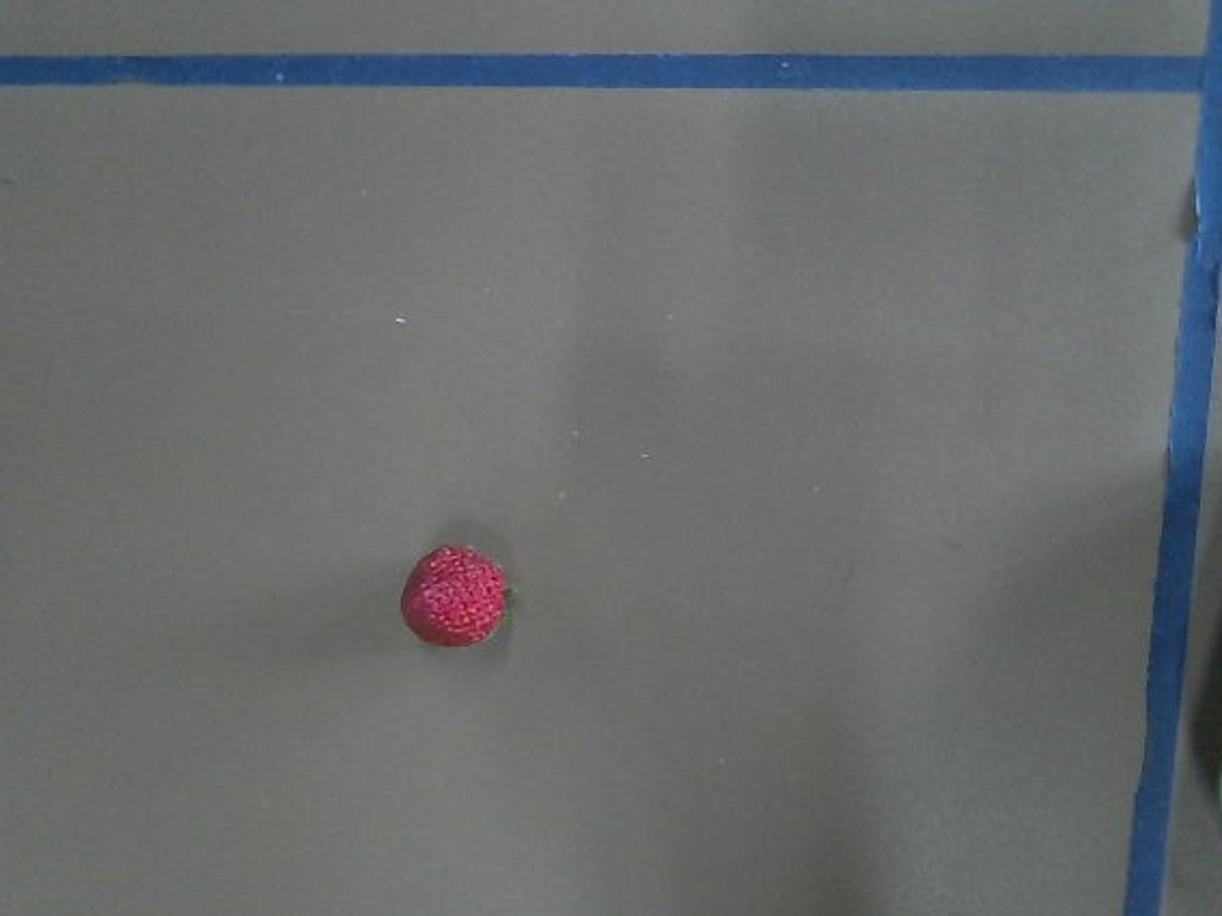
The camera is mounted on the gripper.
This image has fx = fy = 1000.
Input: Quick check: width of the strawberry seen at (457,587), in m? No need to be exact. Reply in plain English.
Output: The span of the strawberry seen at (457,587) from edge to edge is 0.03 meters.
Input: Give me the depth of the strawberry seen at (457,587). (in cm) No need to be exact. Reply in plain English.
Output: From the viewpoint of this photo, the strawberry seen at (457,587) is 29 centimeters away.
